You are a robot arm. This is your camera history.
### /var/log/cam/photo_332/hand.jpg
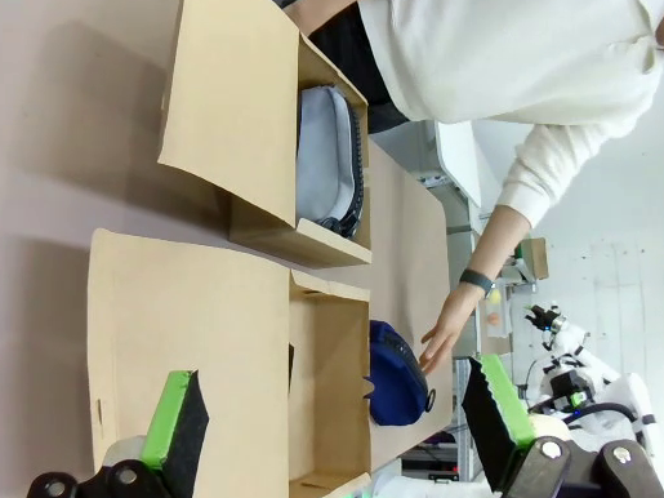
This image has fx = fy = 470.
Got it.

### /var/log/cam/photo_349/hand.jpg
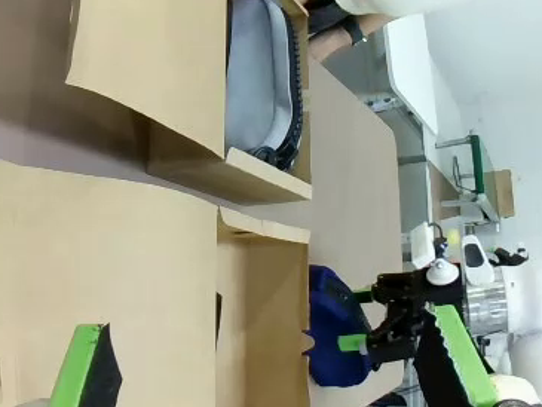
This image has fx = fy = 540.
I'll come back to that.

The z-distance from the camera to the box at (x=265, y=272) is 616 mm.
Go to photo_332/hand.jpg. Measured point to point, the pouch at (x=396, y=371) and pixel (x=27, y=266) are 580 mm apart.
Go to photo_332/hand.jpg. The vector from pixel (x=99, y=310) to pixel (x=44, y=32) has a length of 241 mm.
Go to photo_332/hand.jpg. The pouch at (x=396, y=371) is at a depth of 731 mm.
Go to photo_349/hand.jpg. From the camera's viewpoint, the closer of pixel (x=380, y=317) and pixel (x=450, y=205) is pixel (x=380, y=317).
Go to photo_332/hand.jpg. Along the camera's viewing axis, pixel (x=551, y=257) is 3269 mm out.
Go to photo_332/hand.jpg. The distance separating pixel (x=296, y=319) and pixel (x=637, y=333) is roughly 3193 mm.
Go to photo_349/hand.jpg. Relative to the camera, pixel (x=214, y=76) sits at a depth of 443 mm.
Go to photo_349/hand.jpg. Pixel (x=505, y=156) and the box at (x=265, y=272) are 3183 mm apart.
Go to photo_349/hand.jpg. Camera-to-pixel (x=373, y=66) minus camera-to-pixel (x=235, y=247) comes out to 1016 mm.
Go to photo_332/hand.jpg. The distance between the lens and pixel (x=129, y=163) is 382 mm.
